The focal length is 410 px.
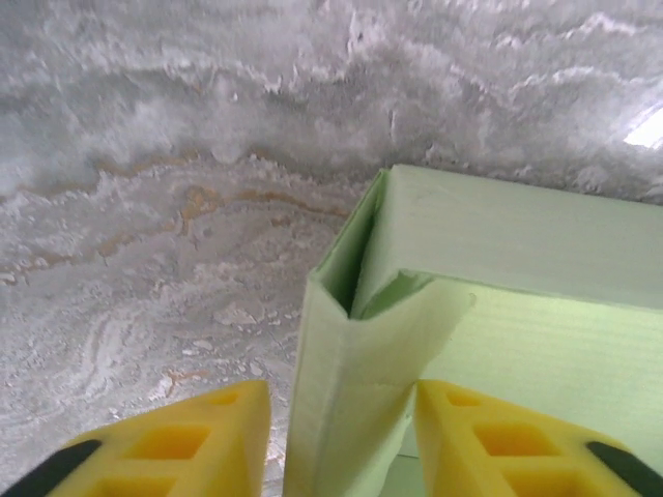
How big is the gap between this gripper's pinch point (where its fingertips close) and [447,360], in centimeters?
3.2

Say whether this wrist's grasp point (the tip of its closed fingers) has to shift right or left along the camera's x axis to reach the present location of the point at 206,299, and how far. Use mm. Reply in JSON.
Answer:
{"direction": "left", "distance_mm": 36}

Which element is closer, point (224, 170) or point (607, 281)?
point (607, 281)

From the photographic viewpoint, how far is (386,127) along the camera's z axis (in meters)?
0.079

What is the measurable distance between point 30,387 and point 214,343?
7.3 centimetres

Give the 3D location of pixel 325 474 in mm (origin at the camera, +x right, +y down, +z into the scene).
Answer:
(-2, 41, 74)

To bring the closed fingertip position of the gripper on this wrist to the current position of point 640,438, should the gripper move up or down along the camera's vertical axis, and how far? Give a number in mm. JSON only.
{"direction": "down", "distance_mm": 23}

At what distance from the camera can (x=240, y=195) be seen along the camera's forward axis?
90mm

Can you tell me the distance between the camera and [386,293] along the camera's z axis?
0.174 feet

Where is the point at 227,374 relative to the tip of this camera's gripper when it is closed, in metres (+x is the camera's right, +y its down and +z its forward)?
(-0.034, 0.003, 0.030)

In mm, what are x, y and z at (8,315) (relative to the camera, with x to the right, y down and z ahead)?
(-95, 19, 117)

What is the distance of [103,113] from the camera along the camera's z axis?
0.082 metres

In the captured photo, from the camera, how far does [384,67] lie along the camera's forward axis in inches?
2.89

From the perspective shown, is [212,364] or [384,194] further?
[212,364]

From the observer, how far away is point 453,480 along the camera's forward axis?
0.064 meters

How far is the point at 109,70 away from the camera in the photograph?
77 millimetres

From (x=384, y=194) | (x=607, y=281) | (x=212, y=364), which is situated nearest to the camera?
(x=607, y=281)

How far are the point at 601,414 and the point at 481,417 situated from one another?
7.3 centimetres

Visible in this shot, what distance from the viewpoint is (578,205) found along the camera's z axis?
7.8cm

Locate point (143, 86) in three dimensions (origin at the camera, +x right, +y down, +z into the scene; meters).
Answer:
(-0.038, -0.032, 0.078)

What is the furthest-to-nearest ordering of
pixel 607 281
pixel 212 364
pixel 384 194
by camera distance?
pixel 212 364 > pixel 384 194 > pixel 607 281

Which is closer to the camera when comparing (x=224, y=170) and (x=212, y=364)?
(x=224, y=170)

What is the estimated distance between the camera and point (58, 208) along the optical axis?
9.5 centimetres

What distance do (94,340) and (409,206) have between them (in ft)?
0.343

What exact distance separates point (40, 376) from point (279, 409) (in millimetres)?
79

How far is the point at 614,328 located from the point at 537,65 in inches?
2.60
